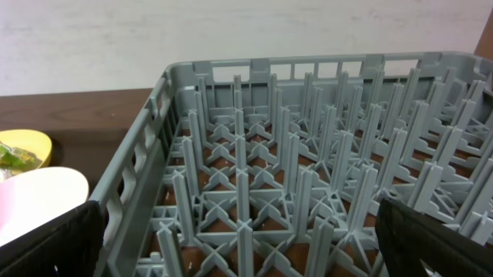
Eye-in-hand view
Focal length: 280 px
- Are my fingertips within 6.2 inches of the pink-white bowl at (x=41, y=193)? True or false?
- False.
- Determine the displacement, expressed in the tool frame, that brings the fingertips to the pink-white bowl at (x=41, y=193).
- 8.4 inches left, 4.9 inches down and 6.6 inches forward.
